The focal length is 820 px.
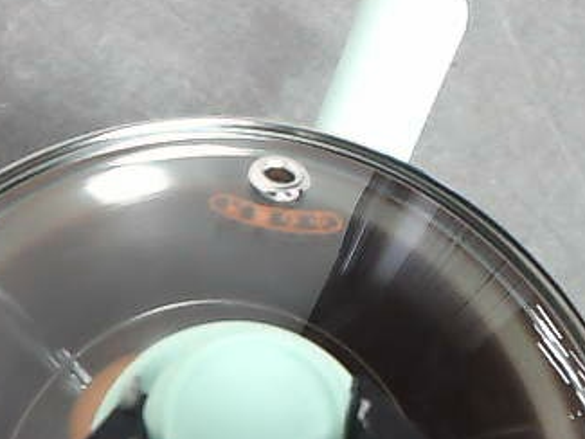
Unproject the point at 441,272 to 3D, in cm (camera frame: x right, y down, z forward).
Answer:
(3.3, 1.2, 18.6)

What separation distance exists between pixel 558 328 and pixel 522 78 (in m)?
0.224

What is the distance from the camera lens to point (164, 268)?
0.188 metres

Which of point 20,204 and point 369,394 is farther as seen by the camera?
point 20,204

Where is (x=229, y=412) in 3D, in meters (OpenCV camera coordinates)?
(-0.009, 0.027, 0.113)

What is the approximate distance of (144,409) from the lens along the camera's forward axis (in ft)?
0.369

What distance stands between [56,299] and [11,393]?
2.3cm

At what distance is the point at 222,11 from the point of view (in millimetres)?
373

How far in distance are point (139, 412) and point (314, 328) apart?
0.089 metres

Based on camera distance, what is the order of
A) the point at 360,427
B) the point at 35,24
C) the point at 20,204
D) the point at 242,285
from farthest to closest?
the point at 35,24 > the point at 242,285 > the point at 20,204 > the point at 360,427

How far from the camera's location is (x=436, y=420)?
0.189m

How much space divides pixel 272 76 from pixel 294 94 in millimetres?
13

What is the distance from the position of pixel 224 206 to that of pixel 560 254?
0.201m

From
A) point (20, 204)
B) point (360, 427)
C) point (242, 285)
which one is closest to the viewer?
point (360, 427)

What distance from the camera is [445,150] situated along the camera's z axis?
35.7 centimetres

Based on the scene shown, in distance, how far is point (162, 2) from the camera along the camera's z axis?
0.371 m

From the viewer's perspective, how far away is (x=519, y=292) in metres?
0.180

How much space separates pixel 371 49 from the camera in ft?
0.754

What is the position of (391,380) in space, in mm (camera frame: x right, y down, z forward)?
(23, 38, 194)

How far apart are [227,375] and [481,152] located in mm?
264

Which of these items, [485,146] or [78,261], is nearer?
[78,261]

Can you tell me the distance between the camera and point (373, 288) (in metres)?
0.191

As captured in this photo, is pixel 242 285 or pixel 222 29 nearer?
pixel 242 285
